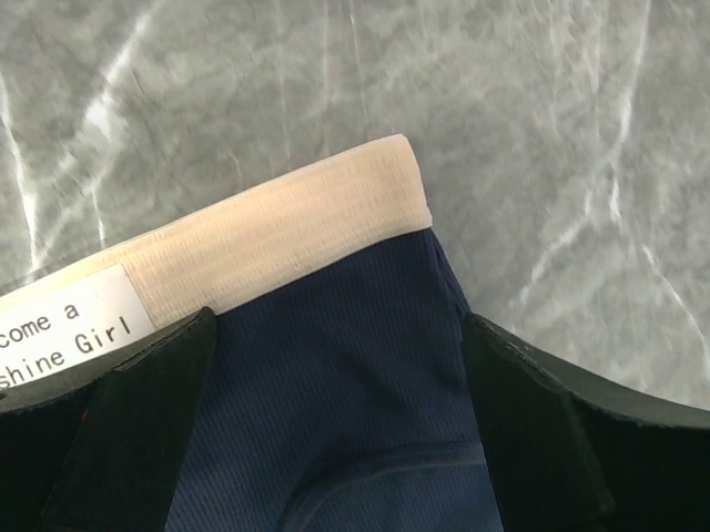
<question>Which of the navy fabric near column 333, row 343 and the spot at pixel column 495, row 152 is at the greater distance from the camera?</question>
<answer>The spot at pixel column 495, row 152.</answer>
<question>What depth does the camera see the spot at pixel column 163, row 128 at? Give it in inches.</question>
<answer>6 in.</answer>
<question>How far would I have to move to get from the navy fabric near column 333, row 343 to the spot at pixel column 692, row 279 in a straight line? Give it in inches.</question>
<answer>8 in.</answer>
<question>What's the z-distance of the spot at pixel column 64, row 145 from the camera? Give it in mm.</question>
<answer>140 mm.</answer>
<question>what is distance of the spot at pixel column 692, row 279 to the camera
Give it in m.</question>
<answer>0.22 m.</answer>
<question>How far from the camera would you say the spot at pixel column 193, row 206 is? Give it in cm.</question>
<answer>15 cm.</answer>
